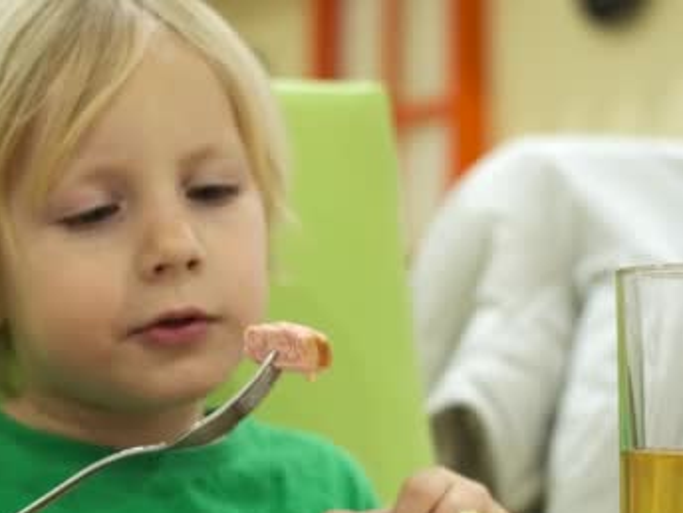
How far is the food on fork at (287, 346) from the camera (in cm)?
118.4
